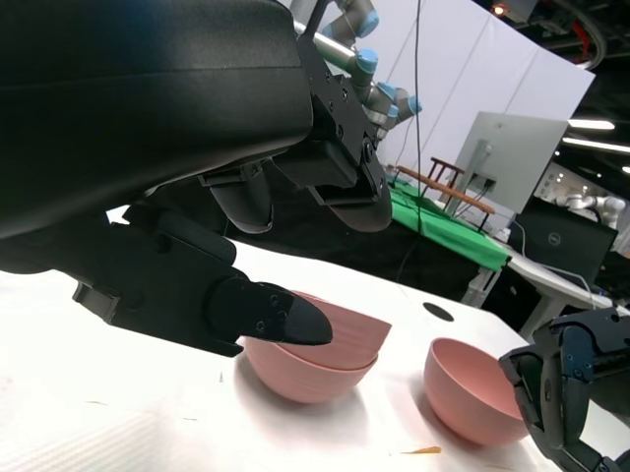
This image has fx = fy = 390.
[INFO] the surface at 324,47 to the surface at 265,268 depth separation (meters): 0.74
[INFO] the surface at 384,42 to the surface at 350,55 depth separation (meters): 0.80
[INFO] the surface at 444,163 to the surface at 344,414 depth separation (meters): 0.99
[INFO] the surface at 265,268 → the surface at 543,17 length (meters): 3.73
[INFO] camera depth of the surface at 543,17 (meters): 3.17
